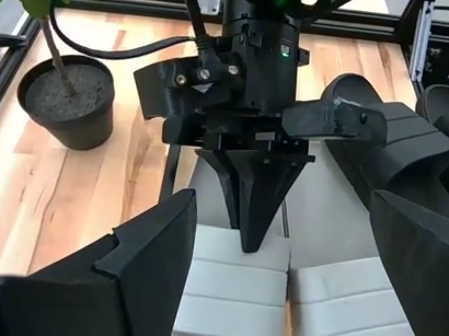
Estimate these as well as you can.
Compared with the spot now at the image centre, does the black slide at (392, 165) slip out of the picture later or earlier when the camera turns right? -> later
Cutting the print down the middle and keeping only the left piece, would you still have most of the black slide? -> no
